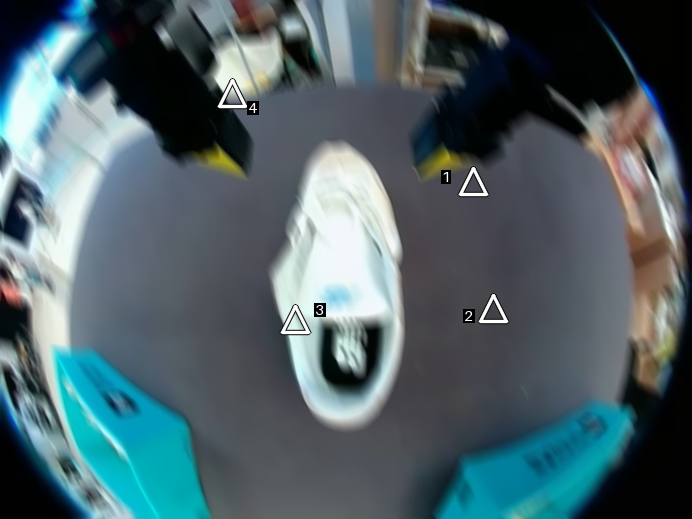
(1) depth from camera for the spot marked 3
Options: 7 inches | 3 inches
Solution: 7 inches
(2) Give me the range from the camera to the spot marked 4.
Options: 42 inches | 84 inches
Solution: 42 inches
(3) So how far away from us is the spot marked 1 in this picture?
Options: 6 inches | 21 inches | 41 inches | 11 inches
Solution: 11 inches
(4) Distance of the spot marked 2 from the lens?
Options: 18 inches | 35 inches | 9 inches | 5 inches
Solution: 9 inches
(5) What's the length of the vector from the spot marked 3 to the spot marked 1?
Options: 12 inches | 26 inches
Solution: 12 inches
